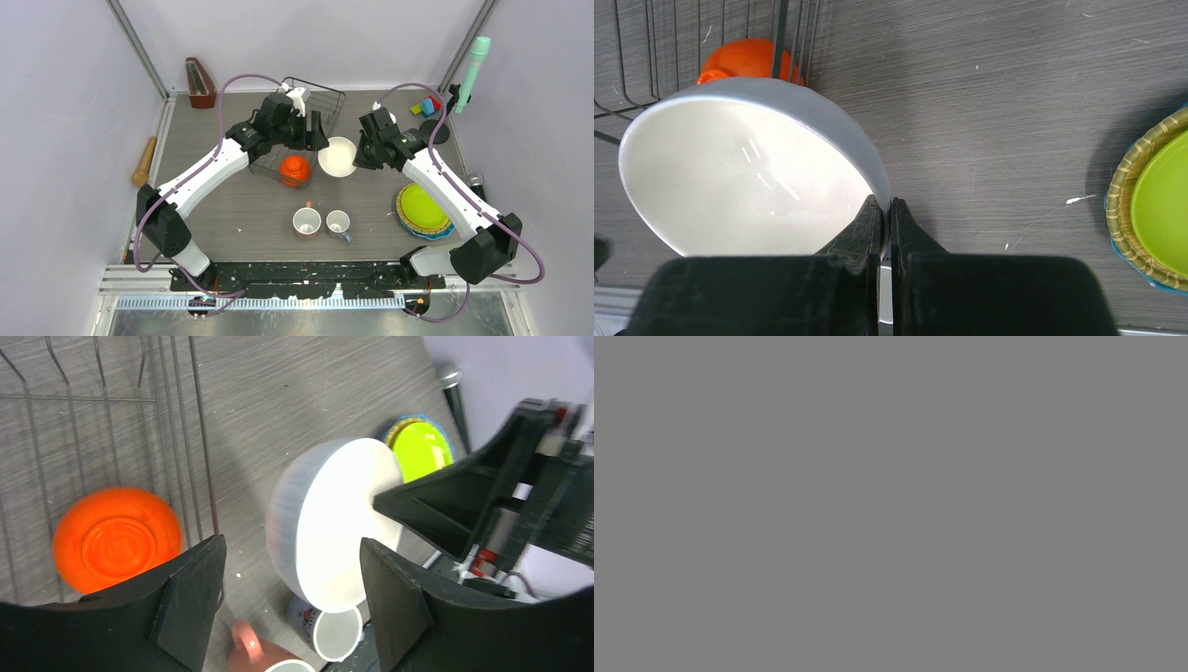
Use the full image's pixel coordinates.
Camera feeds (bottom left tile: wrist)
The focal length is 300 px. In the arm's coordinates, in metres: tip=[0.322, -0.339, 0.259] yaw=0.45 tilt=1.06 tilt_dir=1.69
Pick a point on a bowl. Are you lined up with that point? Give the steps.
Bowl: pixel (329, 525)
Spot straight below the gripper: (192, 538)
Gap right in the picture: about 0.045 m
Gap up in the picture: about 0.010 m
Picture right, in the arm's axes = (cos(yaw), sin(yaw)) = (cos(0.45), sin(0.45)) = (0.900, 0.435)
Picture up, in the arm's axes = (-sin(yaw), cos(yaw)) = (-0.435, 0.900)
Move = gap right * picture right + gap up * picture up = 0.045 * (0.900, 0.435) + 0.010 * (-0.435, 0.900) = (0.036, 0.029) m
Target = tip + move = (0.322, -0.339) + (0.036, 0.029) = (0.358, -0.310) m
Distance to move = sqrt(0.036^2 + 0.029^2) = 0.046 m
Lined up (within 0.02 m)? 0.046 >= 0.02, so no
